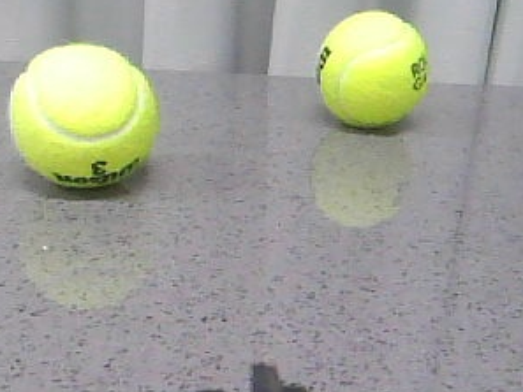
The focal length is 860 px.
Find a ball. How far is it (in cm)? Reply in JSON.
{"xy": [81, 115], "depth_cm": 37.5}
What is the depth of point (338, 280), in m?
0.338
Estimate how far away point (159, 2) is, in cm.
61.7
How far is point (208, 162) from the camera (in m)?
0.458
